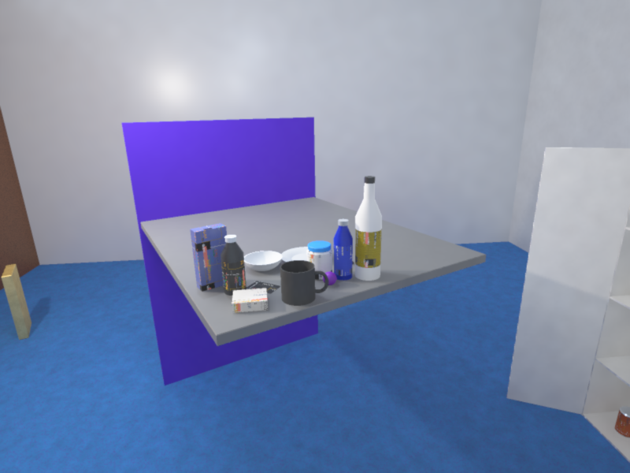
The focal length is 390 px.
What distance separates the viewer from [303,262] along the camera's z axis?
3.527 feet

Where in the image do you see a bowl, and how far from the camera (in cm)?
(262, 259), 131.0 cm

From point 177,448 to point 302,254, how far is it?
1.083 m

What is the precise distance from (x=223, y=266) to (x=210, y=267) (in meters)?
0.063

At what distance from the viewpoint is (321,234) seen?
1.603 meters

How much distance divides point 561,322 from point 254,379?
153.9 cm

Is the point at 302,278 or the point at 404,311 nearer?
the point at 302,278

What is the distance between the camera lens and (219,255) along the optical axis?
3.665 feet

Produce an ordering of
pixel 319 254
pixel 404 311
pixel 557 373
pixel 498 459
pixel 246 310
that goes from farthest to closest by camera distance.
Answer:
pixel 404 311 → pixel 557 373 → pixel 498 459 → pixel 319 254 → pixel 246 310

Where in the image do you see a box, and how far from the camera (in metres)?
(250,300), 0.994 metres

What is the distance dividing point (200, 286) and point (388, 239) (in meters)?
0.750

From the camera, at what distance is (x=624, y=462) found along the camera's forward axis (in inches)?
63.32

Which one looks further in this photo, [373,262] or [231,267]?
[373,262]

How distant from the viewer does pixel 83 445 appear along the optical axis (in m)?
1.742

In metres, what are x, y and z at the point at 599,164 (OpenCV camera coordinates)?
(1.120, -0.284, 1.547)

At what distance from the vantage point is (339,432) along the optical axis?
1.787 metres

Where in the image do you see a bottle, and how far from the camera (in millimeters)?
(232,266), 1058 millimeters

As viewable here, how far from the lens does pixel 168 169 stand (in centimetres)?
184.6

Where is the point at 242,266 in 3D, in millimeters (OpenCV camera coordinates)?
(-198, 83, 1079)

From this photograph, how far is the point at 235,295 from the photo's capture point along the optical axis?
1025mm
